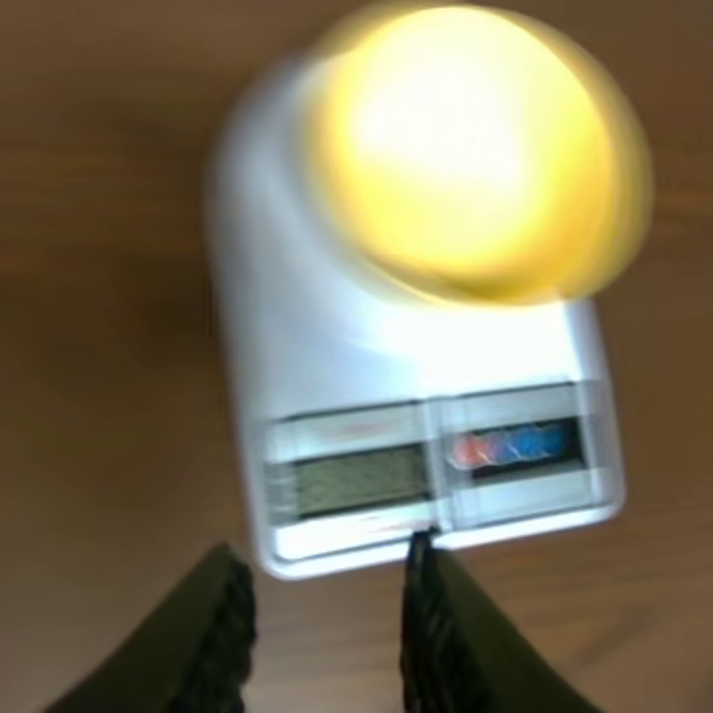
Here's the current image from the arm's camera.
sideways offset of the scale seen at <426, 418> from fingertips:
3.9 centimetres to the right
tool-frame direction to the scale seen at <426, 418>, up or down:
down
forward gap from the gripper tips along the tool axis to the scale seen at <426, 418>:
15.6 centimetres
